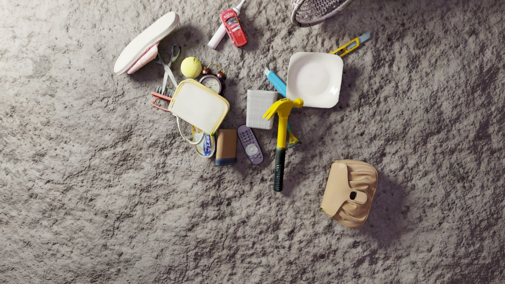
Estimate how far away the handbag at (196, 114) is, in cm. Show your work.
Opposite edges: (212, 90), (183, 138)
Actual size ≈ 17.1 cm
Apparent size = √((212 - 183)² + (138 - 90)²) = 56 px
Focal length ≈ 360 px
Distance = focal length × actual size / apparent size = 360 × 17.1 / 56 = 109.9 cm
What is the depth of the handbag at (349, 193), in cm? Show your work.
Opposite edges: (359, 160), (342, 225)
Actual size ≈ 20.4 cm
Apparent size = √((359 - 342)² + (225 - 160)²) = 67 px
Distance = focal length × actual size / apparent size = 360 × 20.4 / 67 = 109.6 cm
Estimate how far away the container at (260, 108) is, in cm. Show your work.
Opposite edges: (261, 90), (261, 129)
Actual size ≈ 12.0 cm
Apparent size = 129 - 90 = 39 px
Distance = focal length × actual size / apparent size = 360 × 12.0 / 39 = 110.8 cm
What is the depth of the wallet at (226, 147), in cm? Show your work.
Opposite edges: (227, 129), (225, 165)
Actual size ≈ 11.3 cm
Apparent size = √((227 - 225)² + (165 - 129)²) = 36 px
Distance = focal length × actual size / apparent size = 360 × 11.3 / 36 = 113.0 cm
